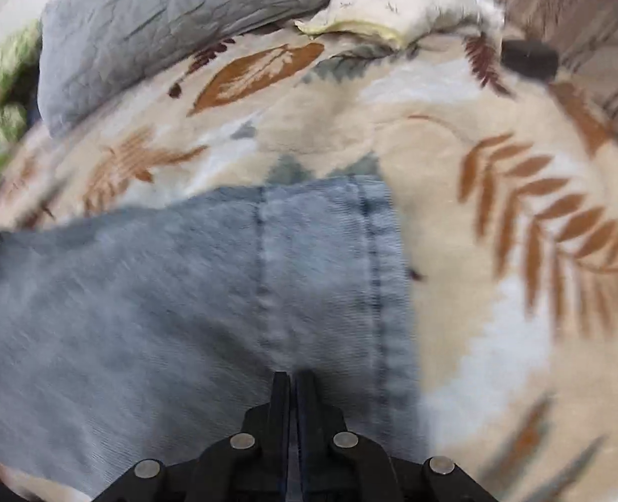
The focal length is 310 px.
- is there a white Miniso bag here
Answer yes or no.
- no
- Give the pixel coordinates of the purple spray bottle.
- No purple spray bottle in view, so I can't say.
